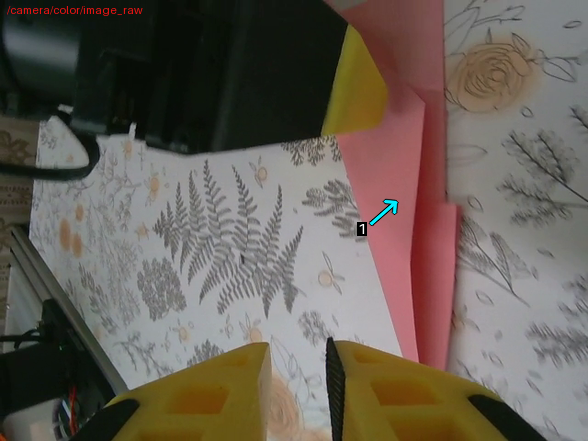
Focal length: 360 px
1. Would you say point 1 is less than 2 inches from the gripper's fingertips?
No
